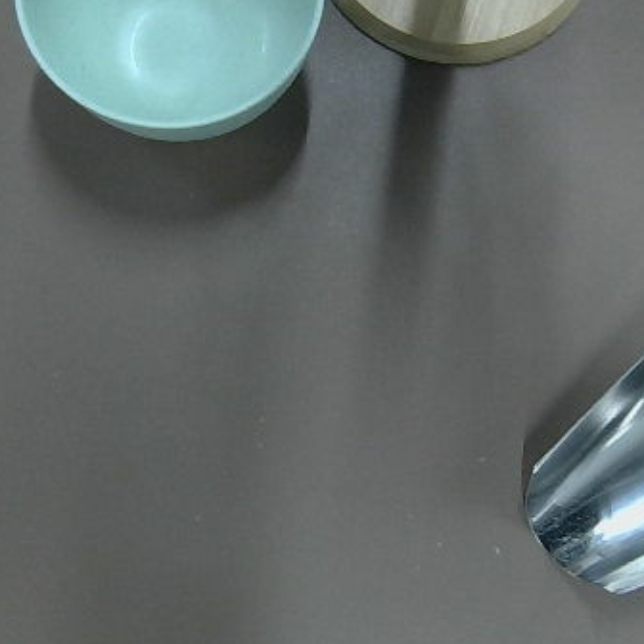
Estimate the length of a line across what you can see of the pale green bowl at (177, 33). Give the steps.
True size: about 12.5 cm
Opposite edges: (23, 34), (315, 34)
Apparent size = 315 - 23 = 292 px
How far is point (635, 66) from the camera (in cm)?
45.2
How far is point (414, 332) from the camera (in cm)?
42.7
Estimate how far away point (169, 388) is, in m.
0.418
